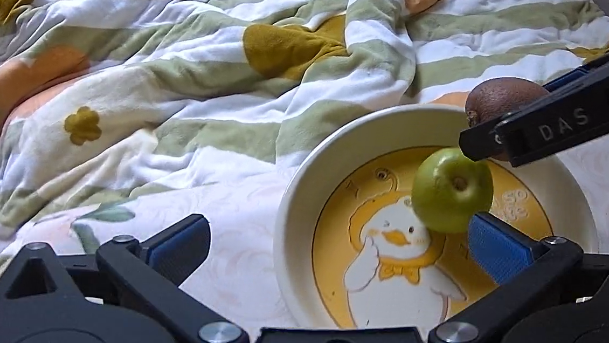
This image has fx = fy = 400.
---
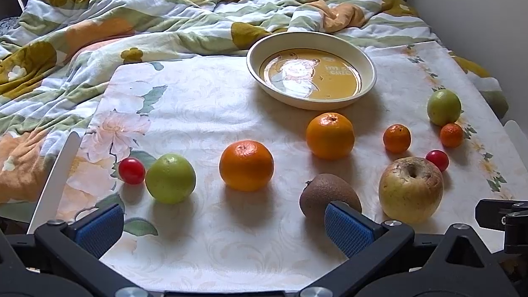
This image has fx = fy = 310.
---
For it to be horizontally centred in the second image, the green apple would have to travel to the right.
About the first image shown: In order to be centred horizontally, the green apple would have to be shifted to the left.
